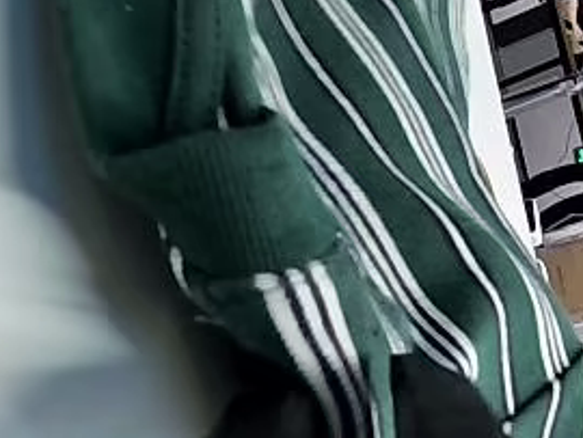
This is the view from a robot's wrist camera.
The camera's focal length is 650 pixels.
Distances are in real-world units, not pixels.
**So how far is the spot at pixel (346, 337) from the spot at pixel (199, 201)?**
Just about 2.6 cm.

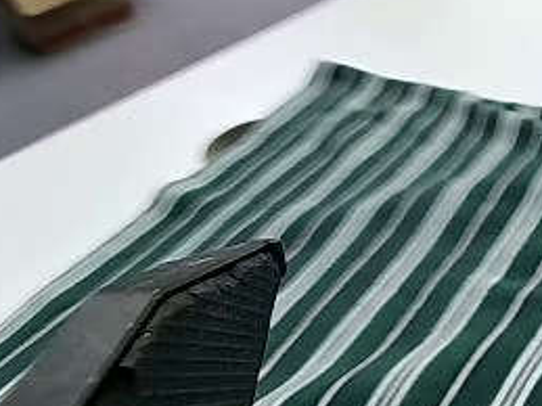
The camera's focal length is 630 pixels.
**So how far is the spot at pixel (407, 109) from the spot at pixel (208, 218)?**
Just about 14.0 cm.

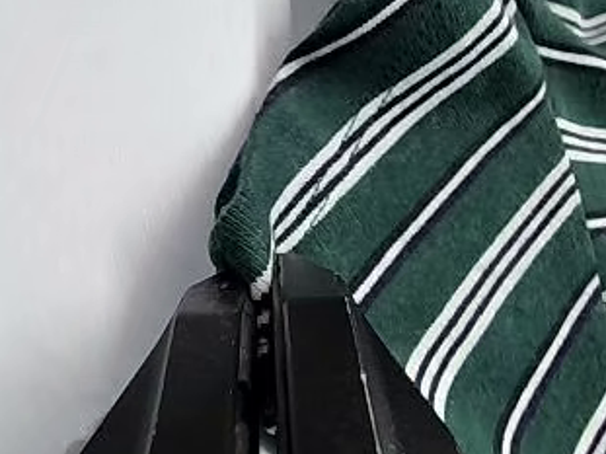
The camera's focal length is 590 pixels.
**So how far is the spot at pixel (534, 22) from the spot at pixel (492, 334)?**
Just about 8.6 cm.

